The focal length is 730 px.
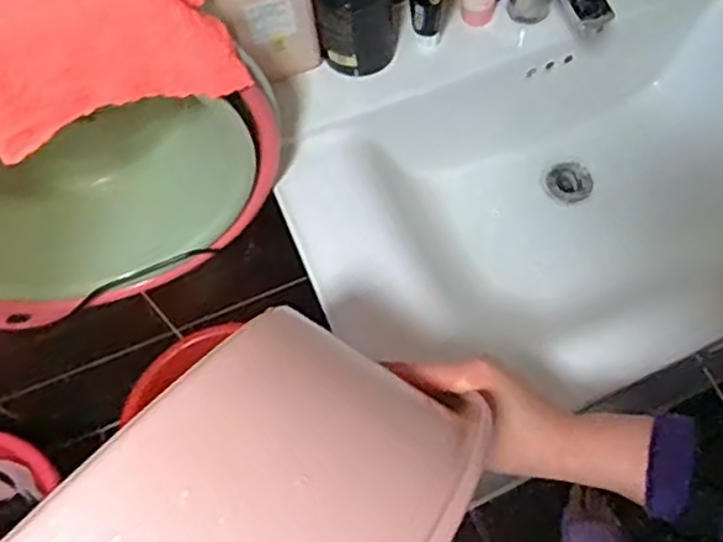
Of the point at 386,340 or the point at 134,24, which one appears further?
the point at 386,340

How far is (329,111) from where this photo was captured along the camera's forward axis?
776 millimetres

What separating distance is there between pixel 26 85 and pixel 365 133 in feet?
1.146

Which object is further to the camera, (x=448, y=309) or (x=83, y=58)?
(x=448, y=309)

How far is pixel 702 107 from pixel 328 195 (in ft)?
1.576

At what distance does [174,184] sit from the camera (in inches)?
32.00

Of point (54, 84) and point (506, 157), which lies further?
point (506, 157)

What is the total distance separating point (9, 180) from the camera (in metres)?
0.719

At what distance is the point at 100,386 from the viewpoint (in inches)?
55.04

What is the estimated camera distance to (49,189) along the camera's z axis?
0.749m

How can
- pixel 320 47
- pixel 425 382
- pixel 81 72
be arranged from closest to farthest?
pixel 425 382 < pixel 81 72 < pixel 320 47

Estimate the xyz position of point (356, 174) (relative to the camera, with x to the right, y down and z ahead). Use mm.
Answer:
(-2, -103, 761)

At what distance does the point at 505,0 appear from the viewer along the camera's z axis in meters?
0.792

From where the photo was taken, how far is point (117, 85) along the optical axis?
579 mm

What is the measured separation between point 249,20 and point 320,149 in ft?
0.477

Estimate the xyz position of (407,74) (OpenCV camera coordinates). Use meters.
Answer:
(0.053, -0.221, 0.794)

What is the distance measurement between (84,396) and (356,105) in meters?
0.866

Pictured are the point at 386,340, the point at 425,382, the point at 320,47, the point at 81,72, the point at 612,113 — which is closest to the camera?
the point at 425,382

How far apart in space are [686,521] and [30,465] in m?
1.065

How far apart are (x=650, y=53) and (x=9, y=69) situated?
2.222 ft

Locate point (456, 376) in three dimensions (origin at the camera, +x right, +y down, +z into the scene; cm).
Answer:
(6.6, 7.0, 49.5)

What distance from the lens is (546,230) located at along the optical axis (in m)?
0.900

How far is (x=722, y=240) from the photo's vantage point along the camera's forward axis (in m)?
0.880
